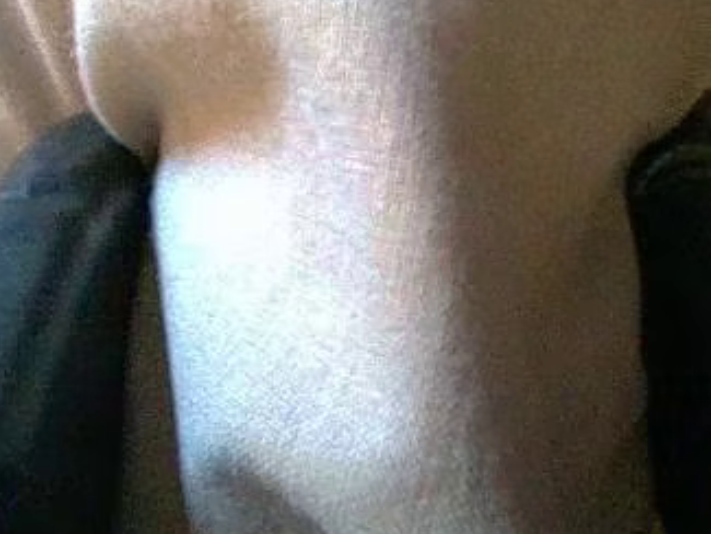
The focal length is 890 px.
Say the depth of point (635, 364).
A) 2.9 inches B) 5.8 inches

A

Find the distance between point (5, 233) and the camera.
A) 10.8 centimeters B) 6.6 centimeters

B

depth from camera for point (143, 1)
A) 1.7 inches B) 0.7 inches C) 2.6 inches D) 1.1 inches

C

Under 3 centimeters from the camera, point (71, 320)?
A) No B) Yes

A

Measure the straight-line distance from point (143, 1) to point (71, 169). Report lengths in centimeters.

1.6 centimeters.

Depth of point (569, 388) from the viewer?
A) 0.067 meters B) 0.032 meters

A

